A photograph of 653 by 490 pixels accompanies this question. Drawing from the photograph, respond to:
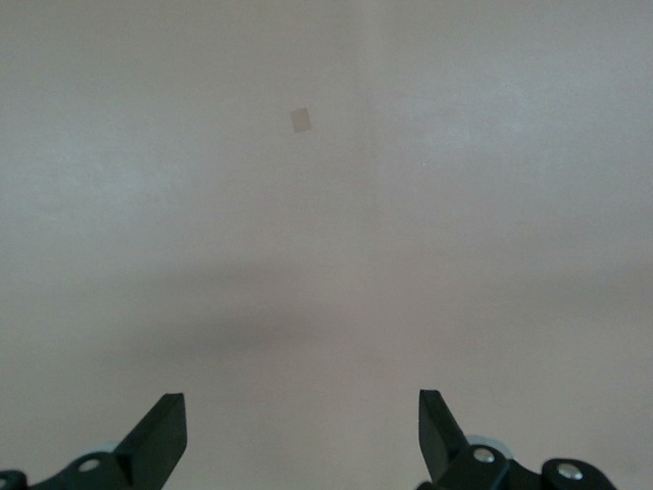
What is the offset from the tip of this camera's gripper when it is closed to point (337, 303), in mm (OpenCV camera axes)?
(21, 15, 401)

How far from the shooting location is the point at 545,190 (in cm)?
52.3

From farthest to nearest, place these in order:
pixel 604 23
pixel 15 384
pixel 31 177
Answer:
pixel 15 384
pixel 31 177
pixel 604 23

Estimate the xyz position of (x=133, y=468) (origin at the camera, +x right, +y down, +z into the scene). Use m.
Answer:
(-0.057, 0.063, 0.113)

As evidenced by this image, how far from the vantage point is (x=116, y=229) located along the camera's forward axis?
55.6cm

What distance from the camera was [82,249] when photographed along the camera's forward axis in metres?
0.564

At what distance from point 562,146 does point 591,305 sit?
0.741 feet

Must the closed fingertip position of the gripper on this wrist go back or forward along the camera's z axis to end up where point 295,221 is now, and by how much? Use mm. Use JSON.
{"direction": "forward", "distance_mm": 380}

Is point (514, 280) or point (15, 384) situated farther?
point (15, 384)

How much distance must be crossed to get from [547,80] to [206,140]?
44.7 cm

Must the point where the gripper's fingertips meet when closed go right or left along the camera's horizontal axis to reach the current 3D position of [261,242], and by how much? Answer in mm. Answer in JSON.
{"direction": "left", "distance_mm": 84}

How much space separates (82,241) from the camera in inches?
22.13

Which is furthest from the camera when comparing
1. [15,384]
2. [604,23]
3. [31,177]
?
[15,384]

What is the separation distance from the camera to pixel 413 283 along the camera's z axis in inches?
21.85

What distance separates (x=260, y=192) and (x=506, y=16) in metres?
0.381

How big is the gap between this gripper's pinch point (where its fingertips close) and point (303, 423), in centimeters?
48.6

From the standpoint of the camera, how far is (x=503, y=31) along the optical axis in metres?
0.488

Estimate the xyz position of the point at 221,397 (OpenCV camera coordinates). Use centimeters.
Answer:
(-16.4, 22.6, 60.1)

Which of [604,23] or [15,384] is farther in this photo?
[15,384]

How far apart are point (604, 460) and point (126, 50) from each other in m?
0.899

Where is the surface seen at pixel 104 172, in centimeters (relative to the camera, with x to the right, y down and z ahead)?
(-31.1, -10.7, 54.2)

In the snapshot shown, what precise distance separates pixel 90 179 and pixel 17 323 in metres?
0.254

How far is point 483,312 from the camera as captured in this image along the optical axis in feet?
1.834

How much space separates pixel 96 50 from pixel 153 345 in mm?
413

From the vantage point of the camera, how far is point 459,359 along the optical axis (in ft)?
1.884

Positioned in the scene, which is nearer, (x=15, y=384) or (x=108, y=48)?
(x=108, y=48)

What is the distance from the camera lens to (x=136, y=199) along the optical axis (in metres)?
0.547
